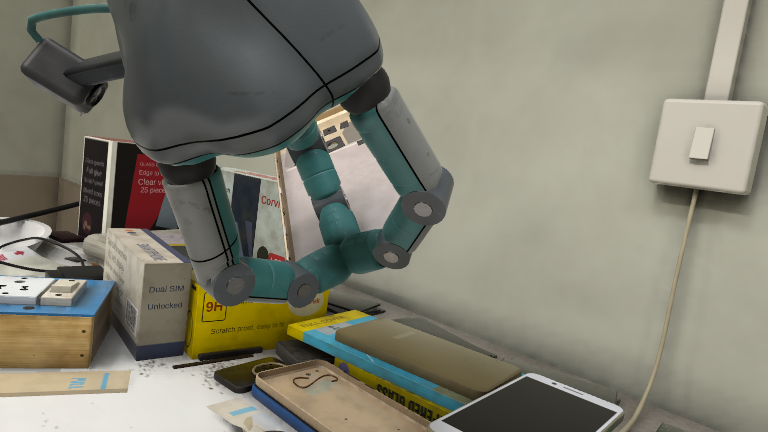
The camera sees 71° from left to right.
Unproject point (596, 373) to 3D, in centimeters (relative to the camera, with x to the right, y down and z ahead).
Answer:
(22.8, 16.9, 57.3)

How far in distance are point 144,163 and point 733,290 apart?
32.25 inches

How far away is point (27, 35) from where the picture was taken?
1592 mm

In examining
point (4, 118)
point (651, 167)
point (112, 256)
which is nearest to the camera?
point (651, 167)

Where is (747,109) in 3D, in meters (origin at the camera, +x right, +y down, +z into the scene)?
(0.312, -0.091, 0.459)

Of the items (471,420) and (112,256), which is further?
(112,256)

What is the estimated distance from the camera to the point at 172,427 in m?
0.372

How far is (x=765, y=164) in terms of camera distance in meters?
0.475

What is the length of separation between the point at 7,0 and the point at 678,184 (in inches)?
71.41

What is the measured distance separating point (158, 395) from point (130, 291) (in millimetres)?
116

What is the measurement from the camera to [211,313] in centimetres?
48.8

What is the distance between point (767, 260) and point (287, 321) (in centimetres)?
44.7

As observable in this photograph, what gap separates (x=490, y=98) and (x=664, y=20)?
7.99 inches

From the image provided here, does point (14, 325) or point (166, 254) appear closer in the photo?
point (14, 325)

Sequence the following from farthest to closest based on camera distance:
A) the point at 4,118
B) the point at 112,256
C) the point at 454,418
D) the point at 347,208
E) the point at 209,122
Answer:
the point at 4,118 > the point at 112,256 > the point at 454,418 > the point at 347,208 > the point at 209,122

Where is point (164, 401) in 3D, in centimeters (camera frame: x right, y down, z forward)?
(-16.6, 14.1, 40.5)

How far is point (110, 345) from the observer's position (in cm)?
49.1

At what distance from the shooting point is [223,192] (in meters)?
0.190

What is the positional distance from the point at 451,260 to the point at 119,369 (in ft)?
1.332

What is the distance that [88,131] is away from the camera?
5.144ft

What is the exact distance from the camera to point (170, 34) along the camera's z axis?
14.6 cm

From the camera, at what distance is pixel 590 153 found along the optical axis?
0.579 meters

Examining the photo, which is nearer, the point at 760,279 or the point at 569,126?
the point at 760,279
